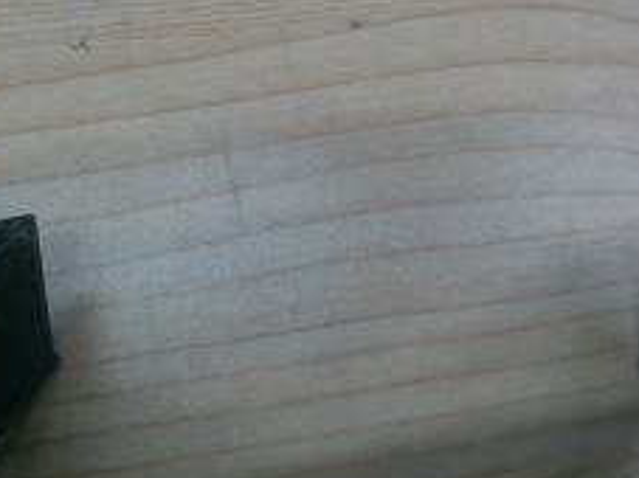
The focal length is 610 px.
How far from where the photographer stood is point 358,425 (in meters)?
0.09

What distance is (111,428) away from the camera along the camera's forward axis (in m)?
0.09

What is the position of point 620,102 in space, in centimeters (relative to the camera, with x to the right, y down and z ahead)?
(5.7, -2.6, 11.8)

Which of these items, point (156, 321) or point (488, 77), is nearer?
point (156, 321)

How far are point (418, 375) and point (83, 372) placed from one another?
5.2cm

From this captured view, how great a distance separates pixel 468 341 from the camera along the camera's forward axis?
9.9 centimetres

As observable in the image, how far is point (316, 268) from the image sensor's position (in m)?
0.10

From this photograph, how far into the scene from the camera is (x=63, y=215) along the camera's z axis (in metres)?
0.10

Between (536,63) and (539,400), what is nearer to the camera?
(539,400)

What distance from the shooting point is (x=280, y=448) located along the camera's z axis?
0.299ft

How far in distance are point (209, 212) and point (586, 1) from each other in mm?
90

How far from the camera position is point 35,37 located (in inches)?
4.65

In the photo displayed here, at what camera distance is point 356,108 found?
0.12 m

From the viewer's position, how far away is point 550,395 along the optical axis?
96mm

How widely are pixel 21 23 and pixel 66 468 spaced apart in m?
0.09

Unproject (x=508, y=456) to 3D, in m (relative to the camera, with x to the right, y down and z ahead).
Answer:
(0.028, 0.032, 0.092)

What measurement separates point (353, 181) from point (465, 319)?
3.0 centimetres

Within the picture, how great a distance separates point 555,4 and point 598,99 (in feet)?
0.08

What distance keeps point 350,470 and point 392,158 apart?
0.05m

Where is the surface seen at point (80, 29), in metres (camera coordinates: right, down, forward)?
(-0.048, -0.042, 0.119)

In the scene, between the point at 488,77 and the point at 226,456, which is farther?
the point at 488,77
